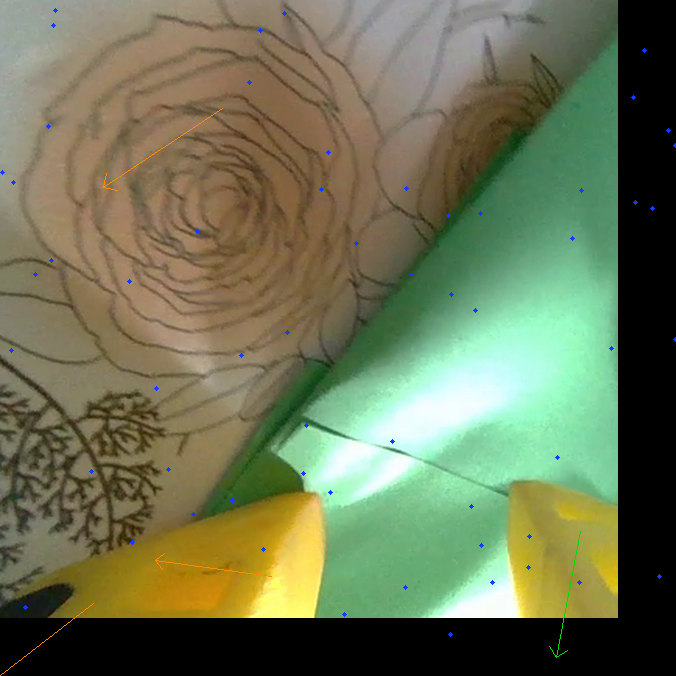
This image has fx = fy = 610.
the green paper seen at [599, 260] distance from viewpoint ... 108 millimetres
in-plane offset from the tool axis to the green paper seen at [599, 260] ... 34 millimetres to the right; 30 millimetres up
